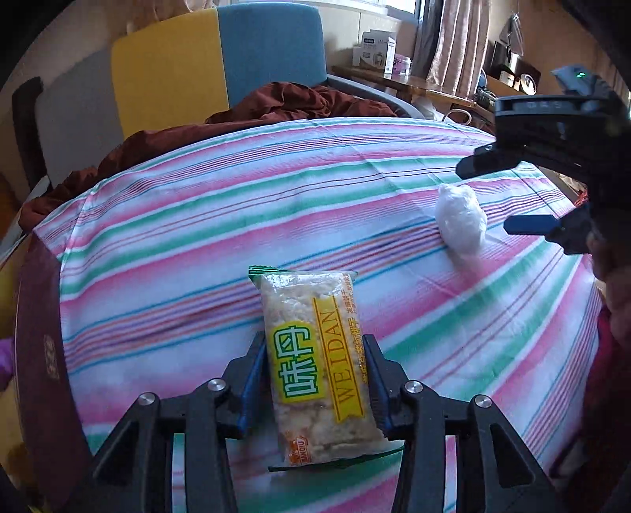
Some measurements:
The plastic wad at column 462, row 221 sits 15 cm from the camera.
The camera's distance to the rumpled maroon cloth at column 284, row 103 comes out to 42 cm.
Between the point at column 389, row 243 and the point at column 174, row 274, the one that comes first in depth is the point at column 174, row 274.
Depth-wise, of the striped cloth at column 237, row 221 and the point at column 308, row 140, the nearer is the striped cloth at column 237, row 221.
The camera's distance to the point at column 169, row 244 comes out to 16 cm.
